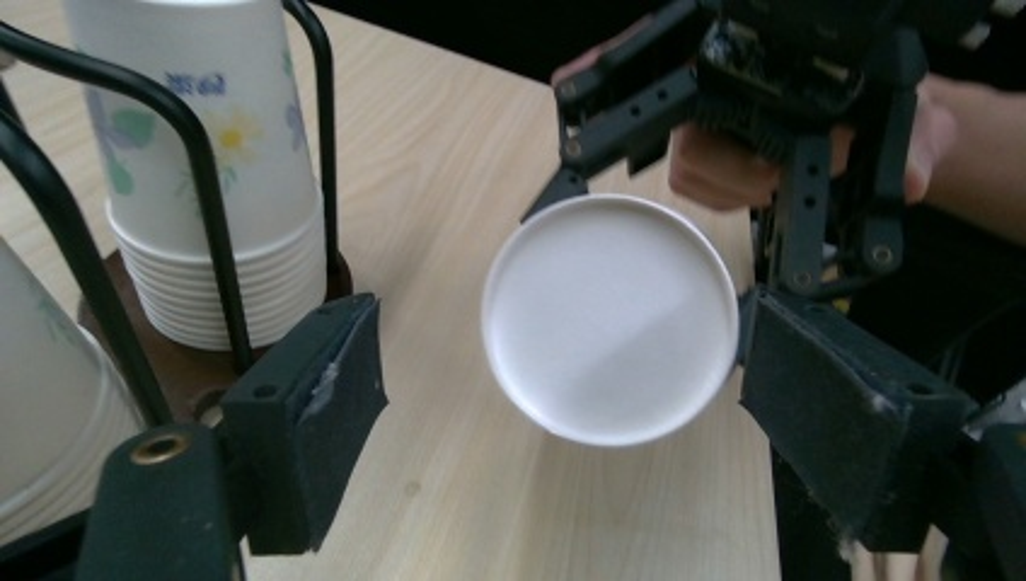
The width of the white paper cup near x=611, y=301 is 0.054 meters.
